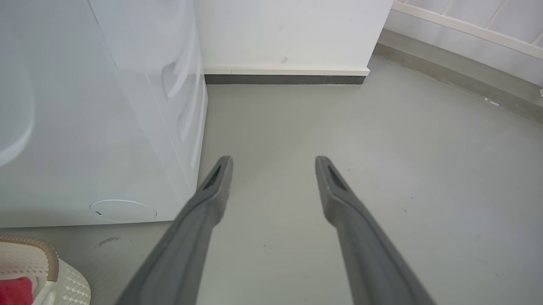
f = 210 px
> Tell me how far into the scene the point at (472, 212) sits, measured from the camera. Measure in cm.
About 55.2 centimetres.
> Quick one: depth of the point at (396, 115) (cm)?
About 82.1 centimetres.
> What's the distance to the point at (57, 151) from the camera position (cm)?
About 26.1 centimetres.
